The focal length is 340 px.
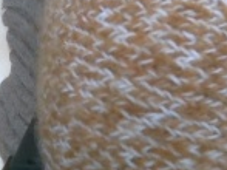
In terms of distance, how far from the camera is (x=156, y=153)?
0.211ft

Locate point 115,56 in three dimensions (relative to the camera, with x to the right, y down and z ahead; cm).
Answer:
(0.0, -0.5, 6.6)

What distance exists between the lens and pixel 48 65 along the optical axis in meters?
0.074

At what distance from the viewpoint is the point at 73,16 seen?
0.070 m

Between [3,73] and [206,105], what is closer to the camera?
[206,105]

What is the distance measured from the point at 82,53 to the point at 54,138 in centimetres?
1.9

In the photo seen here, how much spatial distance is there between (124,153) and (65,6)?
3.3 centimetres

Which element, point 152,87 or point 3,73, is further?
point 3,73

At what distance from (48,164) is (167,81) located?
0.105ft

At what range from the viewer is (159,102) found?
2.55 inches

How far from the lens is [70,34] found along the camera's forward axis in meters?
0.070

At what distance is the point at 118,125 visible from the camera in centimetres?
6.6

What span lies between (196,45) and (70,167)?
0.035 meters

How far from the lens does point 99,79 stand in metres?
0.067

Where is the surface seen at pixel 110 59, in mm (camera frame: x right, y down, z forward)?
(-1, -5, 66)

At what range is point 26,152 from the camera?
0.273 feet
